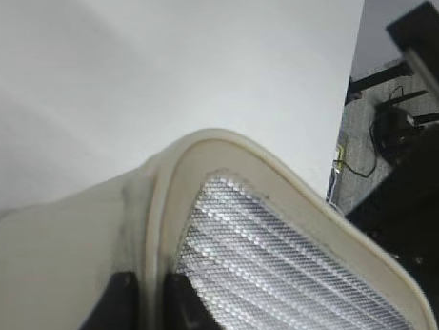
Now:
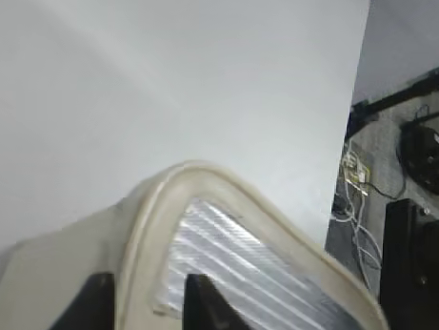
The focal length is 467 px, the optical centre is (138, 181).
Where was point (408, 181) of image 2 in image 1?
[379, 160]
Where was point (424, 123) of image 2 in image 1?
[397, 104]
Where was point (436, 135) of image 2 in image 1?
[409, 117]
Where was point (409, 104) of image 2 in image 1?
[385, 85]
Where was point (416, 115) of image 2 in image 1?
[390, 96]
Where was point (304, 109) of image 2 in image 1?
[305, 78]
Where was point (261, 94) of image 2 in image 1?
[263, 60]
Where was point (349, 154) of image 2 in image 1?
hidden
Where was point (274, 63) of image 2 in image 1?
[278, 26]
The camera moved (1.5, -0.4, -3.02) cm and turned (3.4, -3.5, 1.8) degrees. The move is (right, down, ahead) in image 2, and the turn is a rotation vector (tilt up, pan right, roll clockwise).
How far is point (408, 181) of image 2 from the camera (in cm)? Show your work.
Same point in image 1: (379, 160)
Lens distortion: small
Without the rotation = (379, 160) rotated by (-3.4, 3.5, -1.8) degrees = (416, 179)
Parallax in x = 416 - 408 = 8 px, too small to triangulate
Depth ≈ 198.5 cm
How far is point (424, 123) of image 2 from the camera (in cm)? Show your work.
Same point in image 1: (397, 104)
Lens distortion: small
Without the rotation = (397, 104) rotated by (-3.4, 3.5, -1.8) degrees = (431, 121)
Parallax in x = 431 - 424 = 7 px, too small to triangulate
Depth ≈ 214.0 cm
